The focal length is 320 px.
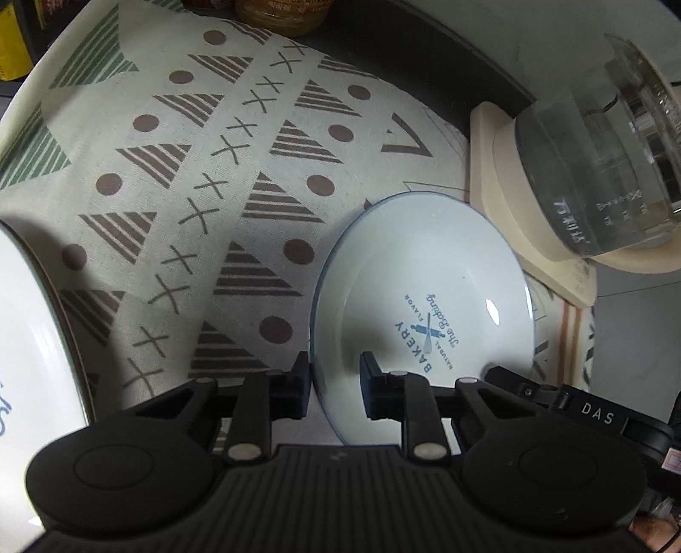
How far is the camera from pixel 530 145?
18.5 cm

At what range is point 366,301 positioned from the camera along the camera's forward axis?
6.81 inches

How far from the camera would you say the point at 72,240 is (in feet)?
0.405

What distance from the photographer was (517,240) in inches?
8.51

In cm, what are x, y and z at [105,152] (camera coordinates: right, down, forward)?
(-13.4, -7.5, 13.6)

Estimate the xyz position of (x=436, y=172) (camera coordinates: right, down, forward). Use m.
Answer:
(0.075, -0.082, 0.220)

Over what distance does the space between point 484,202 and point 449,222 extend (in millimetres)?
51

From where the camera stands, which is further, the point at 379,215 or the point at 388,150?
the point at 388,150

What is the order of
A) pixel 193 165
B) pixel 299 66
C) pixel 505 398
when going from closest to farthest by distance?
1. pixel 505 398
2. pixel 193 165
3. pixel 299 66

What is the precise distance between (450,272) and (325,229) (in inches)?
3.31

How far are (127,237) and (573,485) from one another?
193mm

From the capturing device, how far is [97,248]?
12.9 cm

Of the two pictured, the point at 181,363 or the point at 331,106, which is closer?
the point at 181,363

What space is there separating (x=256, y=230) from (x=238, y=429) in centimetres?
11.8

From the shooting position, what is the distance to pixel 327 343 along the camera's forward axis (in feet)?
0.506

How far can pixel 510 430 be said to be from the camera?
0.061 m

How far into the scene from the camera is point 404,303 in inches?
7.32
